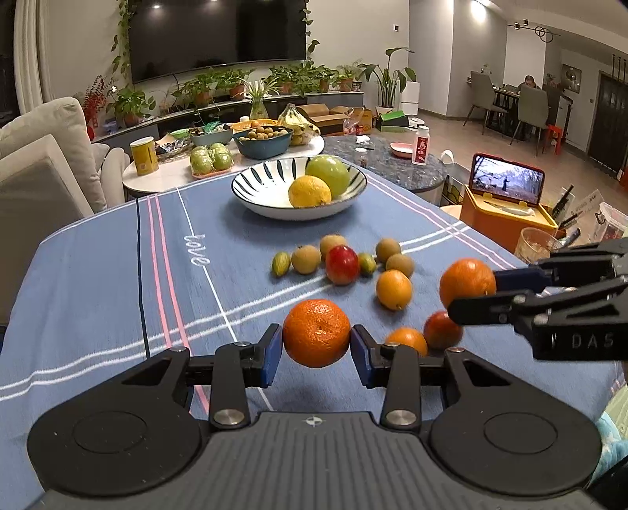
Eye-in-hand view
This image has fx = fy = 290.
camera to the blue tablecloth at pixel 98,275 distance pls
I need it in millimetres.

276 mm.

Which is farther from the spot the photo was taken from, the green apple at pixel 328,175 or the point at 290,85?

The point at 290,85.

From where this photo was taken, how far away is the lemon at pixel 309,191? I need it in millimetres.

329 mm.

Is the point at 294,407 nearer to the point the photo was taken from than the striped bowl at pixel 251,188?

Yes.

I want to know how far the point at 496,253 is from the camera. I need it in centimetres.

30.6 cm.

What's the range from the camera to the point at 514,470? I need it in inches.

1.4 in.

